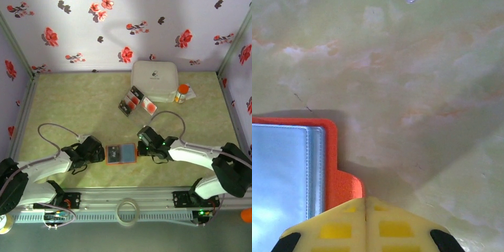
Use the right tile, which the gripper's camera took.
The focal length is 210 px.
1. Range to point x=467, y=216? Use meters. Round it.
0.12 m.
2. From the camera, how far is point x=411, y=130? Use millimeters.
123 mm.
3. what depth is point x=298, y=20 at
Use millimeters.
140 mm.
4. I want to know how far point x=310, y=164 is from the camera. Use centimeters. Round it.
12 cm.
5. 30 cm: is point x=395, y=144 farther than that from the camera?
No.
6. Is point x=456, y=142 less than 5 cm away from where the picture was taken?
No.
